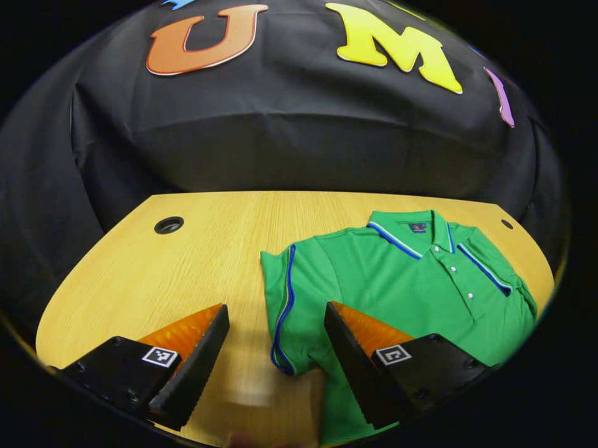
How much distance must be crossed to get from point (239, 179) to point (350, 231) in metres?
0.249

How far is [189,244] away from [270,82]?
34.0cm

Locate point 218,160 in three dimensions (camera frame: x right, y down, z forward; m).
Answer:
(-0.155, -0.144, 0.353)

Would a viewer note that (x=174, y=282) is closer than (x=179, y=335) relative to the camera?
No

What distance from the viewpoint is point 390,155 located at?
14.22 inches

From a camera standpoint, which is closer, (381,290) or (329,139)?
(381,290)

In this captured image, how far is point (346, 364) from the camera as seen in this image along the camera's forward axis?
85mm

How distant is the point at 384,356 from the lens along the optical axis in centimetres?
6.4

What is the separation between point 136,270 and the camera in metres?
0.179

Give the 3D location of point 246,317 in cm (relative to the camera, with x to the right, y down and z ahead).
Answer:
(-4.4, 9.3, 15.2)

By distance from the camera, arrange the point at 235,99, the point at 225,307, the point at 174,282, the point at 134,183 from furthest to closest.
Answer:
the point at 134,183, the point at 235,99, the point at 174,282, the point at 225,307

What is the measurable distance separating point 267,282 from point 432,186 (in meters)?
0.461

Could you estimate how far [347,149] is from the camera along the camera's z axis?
0.355m

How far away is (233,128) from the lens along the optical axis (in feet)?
1.034

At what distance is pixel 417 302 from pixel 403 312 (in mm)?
26

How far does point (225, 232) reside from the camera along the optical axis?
266 millimetres

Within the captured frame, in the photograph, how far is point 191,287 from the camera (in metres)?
0.174

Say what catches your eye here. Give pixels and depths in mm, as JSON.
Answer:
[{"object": "blue-piped hem", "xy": [284, 305], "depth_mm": 161}, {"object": "light wooden bench", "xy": [163, 280], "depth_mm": 175}]
